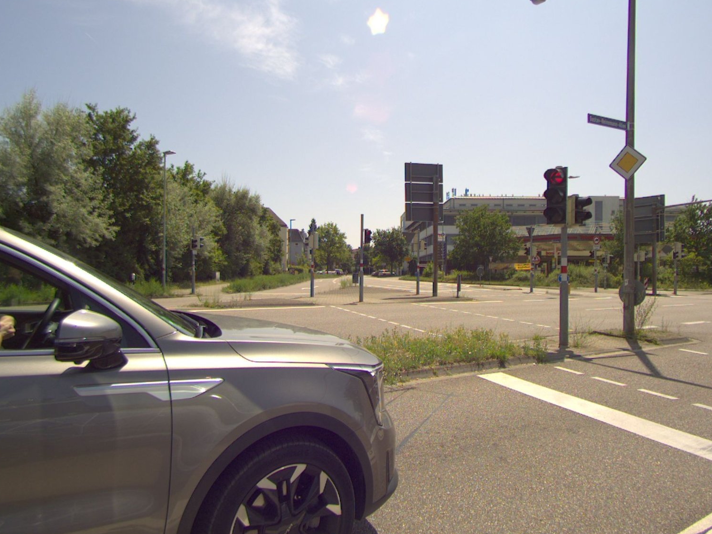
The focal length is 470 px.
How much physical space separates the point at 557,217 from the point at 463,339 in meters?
3.78

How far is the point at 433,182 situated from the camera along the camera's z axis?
81.5 ft

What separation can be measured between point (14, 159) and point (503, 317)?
66.8 feet

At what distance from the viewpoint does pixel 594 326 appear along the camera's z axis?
11.6 meters

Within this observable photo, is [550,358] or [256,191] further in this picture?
[256,191]

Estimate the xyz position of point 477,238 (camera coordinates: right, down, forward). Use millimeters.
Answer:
(14413, -3360, 56849)

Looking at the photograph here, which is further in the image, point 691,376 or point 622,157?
point 622,157

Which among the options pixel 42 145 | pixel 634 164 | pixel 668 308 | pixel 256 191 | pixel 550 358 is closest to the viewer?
pixel 550 358

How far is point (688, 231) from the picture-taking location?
190ft

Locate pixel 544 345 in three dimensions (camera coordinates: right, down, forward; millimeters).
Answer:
(3155, 1270, 8047)

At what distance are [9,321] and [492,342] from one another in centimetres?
694

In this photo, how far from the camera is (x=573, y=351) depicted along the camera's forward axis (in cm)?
865

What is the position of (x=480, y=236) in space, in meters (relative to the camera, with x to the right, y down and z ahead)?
(15.28, -3.66, 58.80)

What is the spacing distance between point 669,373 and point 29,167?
1002 inches

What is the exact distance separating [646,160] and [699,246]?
5190 cm

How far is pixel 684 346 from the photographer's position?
9.55 m

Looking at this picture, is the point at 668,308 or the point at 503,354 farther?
the point at 668,308

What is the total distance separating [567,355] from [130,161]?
24.2 metres

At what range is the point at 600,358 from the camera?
26.5ft

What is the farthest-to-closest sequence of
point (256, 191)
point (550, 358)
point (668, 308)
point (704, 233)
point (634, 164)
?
point (704, 233)
point (256, 191)
point (668, 308)
point (634, 164)
point (550, 358)

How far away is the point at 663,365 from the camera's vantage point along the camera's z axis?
7619mm

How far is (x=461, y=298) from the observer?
21.0 m

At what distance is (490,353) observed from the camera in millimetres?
7623
